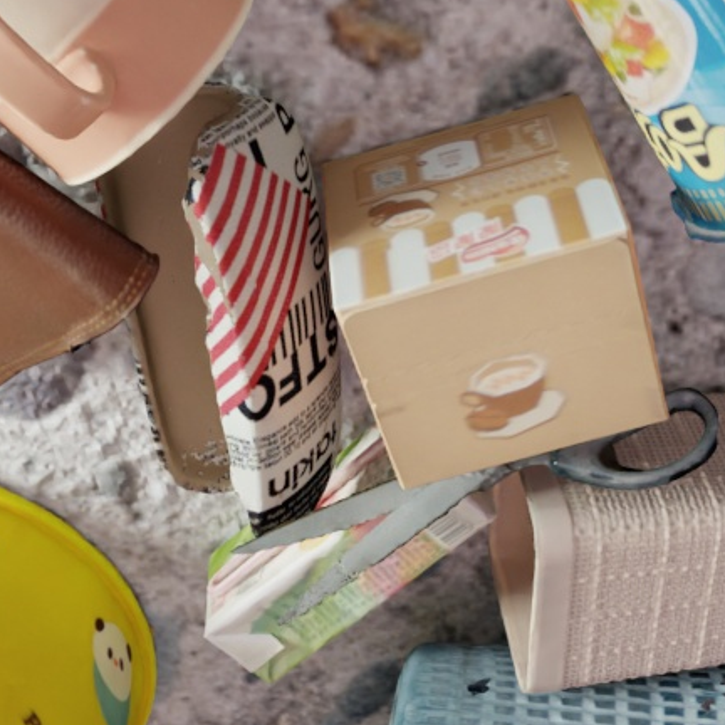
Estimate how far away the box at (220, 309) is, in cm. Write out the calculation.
Opposite edges: (202, 88), (294, 519)
Actual size ≈ 15.3 cm
Apparent size = √((294 - 202)² + (519 - 88)²) = 441 px
Focal length ≈ 1540 px
Depth = focal length · actual size / apparent size = 1540 · 15.3 / 441 = 53.4 cm
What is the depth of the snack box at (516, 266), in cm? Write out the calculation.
Opposite edges: (444, 129), (534, 455)
Actual size ≈ 11.3 cm
Apparent size = √((534 - 444)² + (455 - 129)²) = 338 px
Depth = focal length · actual size / apparent size = 1540 · 11.3 / 338 = 51.5 cm
